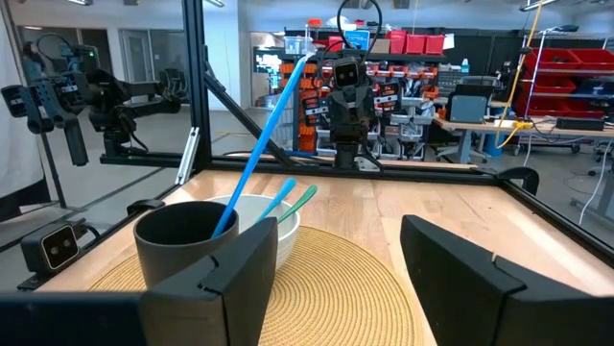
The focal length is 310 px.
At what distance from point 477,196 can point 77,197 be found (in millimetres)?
3068

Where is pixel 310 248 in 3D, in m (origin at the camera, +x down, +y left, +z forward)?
(0.106, -0.002, 0.447)

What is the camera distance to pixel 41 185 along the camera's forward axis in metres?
2.354

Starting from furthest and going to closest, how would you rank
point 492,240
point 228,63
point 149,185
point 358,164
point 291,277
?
point 228,63 → point 149,185 → point 358,164 → point 492,240 → point 291,277

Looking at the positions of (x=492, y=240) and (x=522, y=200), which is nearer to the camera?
(x=492, y=240)

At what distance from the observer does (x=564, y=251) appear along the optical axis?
1.505 ft

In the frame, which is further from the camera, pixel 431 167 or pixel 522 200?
pixel 431 167

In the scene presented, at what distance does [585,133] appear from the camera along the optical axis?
6.661 ft

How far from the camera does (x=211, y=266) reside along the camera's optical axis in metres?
0.068

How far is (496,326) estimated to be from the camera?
0.060 meters

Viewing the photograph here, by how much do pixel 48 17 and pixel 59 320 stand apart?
6406mm

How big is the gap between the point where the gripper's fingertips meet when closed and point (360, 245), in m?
0.366

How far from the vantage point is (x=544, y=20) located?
4139 millimetres

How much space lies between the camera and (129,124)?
2.593 feet

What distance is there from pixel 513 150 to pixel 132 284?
181.07 inches

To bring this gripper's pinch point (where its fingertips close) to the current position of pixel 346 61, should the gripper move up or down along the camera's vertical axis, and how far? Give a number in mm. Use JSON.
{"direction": "up", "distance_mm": 230}

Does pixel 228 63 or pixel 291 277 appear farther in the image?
pixel 228 63

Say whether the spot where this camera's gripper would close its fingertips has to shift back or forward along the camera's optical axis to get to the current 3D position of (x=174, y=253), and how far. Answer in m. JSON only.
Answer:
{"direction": "forward", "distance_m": 0.096}

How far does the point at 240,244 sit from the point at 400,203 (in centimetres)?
57.5

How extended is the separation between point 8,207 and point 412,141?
2.892m

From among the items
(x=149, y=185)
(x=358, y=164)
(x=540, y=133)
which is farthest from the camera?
(x=149, y=185)

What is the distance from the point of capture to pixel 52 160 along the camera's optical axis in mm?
2400

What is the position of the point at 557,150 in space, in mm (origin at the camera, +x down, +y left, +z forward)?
(-360, -3657, 4510)

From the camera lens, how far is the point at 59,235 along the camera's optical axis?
379mm

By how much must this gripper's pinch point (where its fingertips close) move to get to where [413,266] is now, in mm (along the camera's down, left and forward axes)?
(10, -22, -13)

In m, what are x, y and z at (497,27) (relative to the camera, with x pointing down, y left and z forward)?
(-2.060, -2.638, 4.297)
